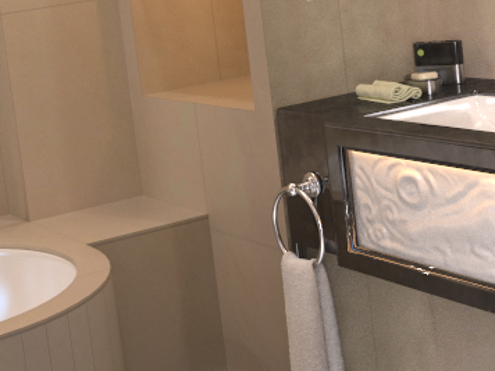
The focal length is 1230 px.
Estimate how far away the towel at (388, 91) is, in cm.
289.5
